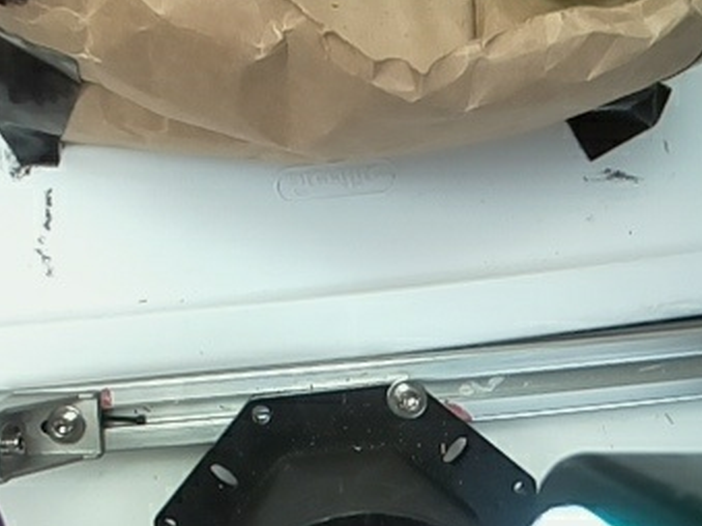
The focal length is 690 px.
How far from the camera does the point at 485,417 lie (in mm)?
290

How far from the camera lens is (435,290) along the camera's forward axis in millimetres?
288

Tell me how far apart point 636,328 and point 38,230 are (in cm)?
25.4

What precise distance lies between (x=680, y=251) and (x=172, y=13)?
0.764 ft

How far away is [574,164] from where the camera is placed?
0.980ft

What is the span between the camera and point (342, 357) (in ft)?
0.931

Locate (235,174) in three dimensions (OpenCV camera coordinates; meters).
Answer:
(-0.048, -0.037, 0.284)

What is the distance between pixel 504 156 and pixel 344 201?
2.72 inches

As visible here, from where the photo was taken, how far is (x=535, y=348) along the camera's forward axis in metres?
0.293

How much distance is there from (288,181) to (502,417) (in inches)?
5.17

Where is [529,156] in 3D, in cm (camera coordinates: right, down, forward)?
(7.4, -4.4, 29.7)

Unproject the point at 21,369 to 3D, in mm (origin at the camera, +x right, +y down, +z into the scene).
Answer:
(-136, 44, 268)

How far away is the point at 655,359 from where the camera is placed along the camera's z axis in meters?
0.298

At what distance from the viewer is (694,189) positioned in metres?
0.303

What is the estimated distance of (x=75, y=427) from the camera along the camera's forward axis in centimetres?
26.9

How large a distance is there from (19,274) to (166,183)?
0.073 m

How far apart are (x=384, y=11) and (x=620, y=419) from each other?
0.197 metres

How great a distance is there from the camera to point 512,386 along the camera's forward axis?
0.291m
